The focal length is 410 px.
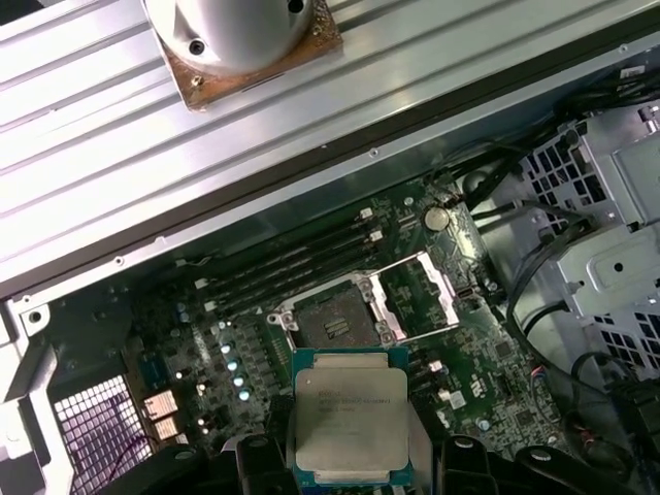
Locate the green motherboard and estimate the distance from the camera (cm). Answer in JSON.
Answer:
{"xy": [196, 339], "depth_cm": 34.6}

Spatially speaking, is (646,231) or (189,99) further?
(189,99)

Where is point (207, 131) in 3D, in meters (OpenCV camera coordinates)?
(-0.112, -0.112, 0.380)

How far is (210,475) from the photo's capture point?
0.10m

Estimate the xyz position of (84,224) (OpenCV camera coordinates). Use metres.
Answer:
(-0.225, -0.025, 0.375)

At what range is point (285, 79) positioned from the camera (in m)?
0.38

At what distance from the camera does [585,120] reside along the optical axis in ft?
0.90

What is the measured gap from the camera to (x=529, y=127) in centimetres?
34.7

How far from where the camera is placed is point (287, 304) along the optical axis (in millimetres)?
345

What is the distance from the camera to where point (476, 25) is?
377 millimetres

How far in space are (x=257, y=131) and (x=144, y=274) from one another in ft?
0.55

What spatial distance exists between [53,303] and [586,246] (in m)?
0.32

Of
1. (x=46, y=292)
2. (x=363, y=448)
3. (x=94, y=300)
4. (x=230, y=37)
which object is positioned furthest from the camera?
(x=230, y=37)

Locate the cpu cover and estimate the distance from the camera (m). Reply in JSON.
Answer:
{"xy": [423, 294], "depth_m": 0.346}

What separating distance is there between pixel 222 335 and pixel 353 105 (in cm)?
23.6

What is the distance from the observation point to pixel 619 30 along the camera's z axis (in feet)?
0.68

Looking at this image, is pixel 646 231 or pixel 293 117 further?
pixel 293 117

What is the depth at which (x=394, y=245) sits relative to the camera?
34.9 centimetres

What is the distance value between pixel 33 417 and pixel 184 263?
0.14 m
